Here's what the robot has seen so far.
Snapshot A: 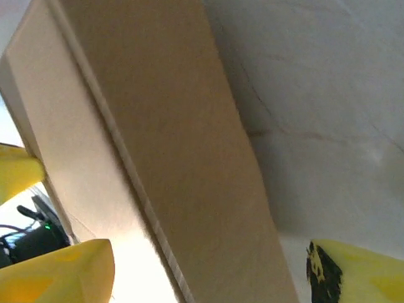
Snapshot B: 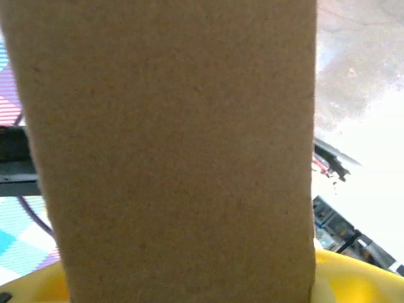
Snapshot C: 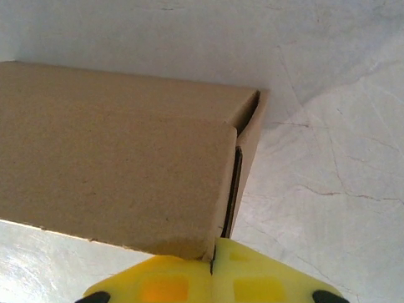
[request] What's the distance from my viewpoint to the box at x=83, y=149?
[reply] 11.3 centimeters
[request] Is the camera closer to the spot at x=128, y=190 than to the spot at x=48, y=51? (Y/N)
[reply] Y
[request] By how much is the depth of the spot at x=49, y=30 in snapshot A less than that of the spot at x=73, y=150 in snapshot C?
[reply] 2.9 centimeters
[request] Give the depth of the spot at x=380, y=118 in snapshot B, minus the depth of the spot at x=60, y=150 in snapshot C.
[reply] 11.4 centimeters
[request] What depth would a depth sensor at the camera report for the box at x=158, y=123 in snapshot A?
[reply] 9.3 centimeters
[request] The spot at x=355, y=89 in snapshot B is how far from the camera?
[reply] 21.8 centimeters
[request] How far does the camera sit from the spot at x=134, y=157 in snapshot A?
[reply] 9.0 centimeters
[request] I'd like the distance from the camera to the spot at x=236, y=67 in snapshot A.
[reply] 11.9 centimeters
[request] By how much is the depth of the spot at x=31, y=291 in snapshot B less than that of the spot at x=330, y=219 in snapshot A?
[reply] 5.4 centimeters
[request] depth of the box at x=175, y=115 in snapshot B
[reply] 5.4 centimeters
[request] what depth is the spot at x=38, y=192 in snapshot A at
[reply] 55.5 centimeters
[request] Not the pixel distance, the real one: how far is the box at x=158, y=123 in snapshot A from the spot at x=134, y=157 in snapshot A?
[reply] 1.2 centimeters
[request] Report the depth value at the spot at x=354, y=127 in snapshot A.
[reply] 9.7 centimeters
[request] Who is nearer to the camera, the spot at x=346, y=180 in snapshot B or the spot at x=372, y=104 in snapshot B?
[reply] The spot at x=372, y=104 in snapshot B
